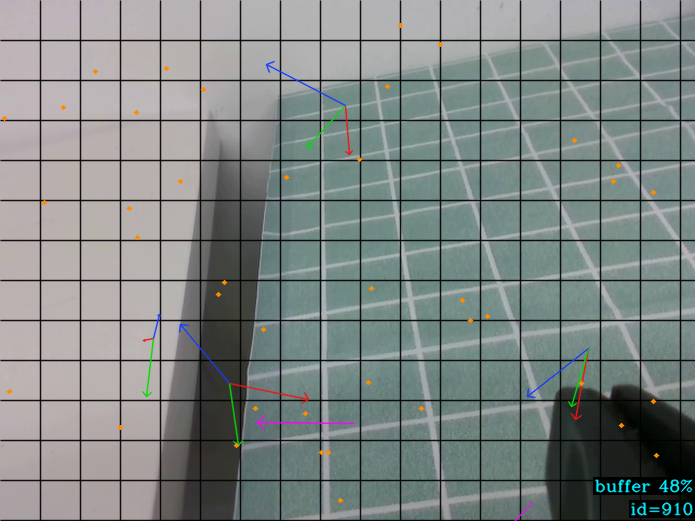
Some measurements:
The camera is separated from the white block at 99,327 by 37.9 cm.
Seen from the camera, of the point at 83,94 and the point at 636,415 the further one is the point at 83,94.
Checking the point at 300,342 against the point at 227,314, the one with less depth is the point at 300,342.
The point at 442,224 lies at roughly 41.8 cm from the camera.
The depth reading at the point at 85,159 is 55.0 cm.
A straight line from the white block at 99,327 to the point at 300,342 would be 11.7 cm long.
